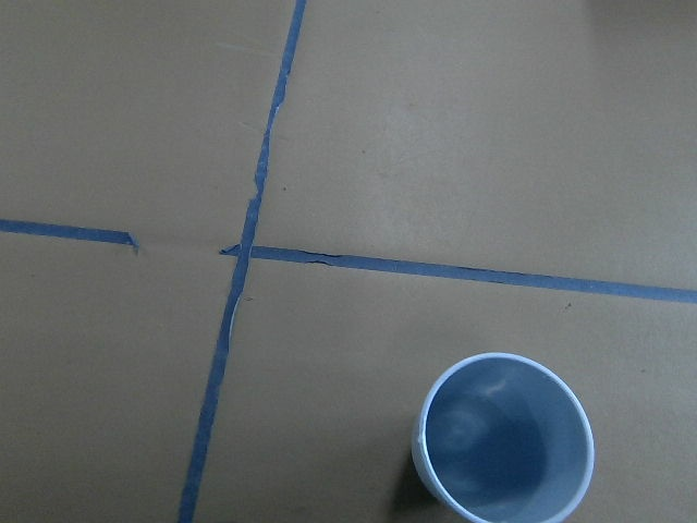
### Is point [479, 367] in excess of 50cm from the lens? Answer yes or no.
no

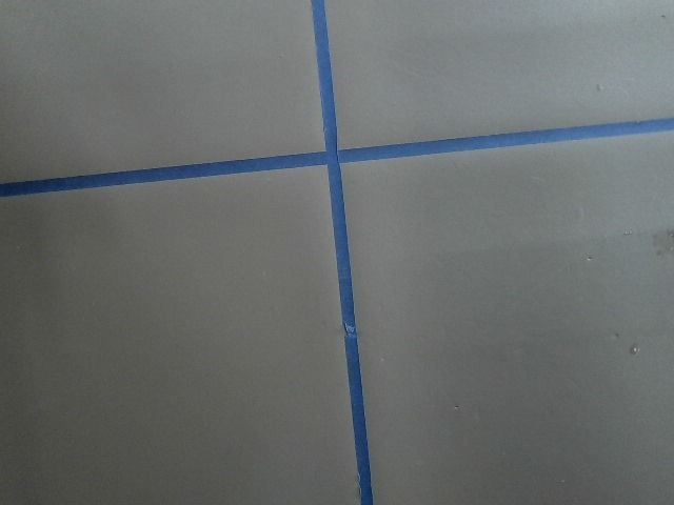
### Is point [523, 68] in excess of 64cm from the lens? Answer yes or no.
no

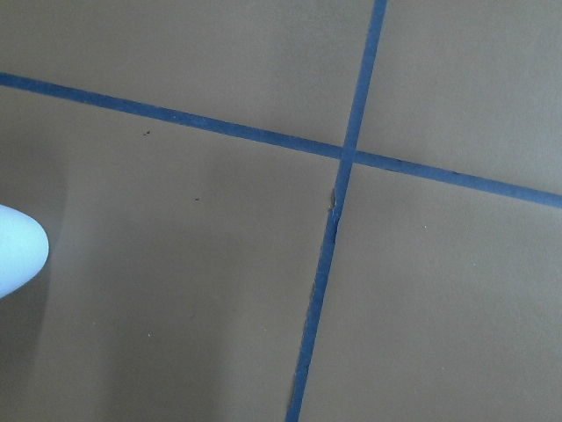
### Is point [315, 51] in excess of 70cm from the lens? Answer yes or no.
no

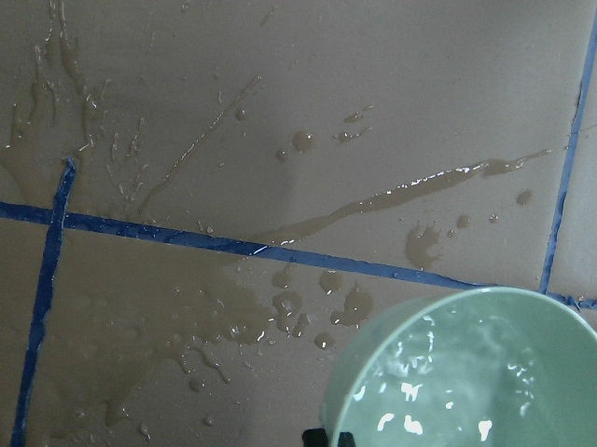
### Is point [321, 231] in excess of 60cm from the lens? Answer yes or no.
no

